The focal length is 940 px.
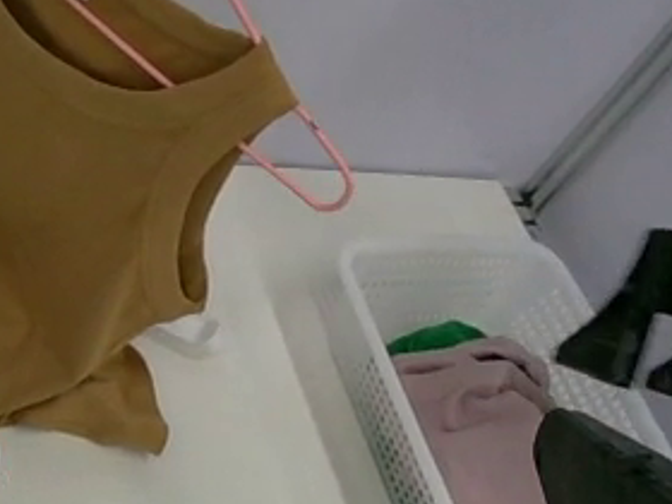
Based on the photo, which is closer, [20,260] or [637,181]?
[20,260]

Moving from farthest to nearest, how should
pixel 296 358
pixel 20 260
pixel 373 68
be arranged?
1. pixel 373 68
2. pixel 296 358
3. pixel 20 260

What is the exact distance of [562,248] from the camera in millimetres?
1191

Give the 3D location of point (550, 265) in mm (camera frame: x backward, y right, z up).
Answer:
(-925, 208, -14)

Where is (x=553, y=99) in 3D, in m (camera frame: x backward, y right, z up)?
(-1.079, 0.243, 0.170)

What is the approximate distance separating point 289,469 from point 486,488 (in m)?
0.160

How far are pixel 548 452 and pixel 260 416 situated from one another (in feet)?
2.116

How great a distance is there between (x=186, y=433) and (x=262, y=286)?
7.18 inches

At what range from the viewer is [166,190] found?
549 millimetres

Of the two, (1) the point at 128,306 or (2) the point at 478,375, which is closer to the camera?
(1) the point at 128,306

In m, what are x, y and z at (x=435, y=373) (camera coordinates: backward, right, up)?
(-0.766, 0.080, -0.099)

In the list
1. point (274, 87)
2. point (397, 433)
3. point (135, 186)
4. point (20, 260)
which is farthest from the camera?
point (397, 433)

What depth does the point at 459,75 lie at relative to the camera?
985mm

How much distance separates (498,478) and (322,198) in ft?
1.272

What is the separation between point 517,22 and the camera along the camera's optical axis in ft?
3.097

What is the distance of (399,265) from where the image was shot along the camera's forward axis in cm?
85.1

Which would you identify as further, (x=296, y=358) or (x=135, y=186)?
(x=296, y=358)

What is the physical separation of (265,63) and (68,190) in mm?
180

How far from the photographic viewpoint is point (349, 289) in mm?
766

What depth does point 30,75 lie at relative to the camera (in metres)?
0.555

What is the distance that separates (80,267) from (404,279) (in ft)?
1.123

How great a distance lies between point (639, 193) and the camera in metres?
1.096

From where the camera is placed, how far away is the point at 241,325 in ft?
2.720
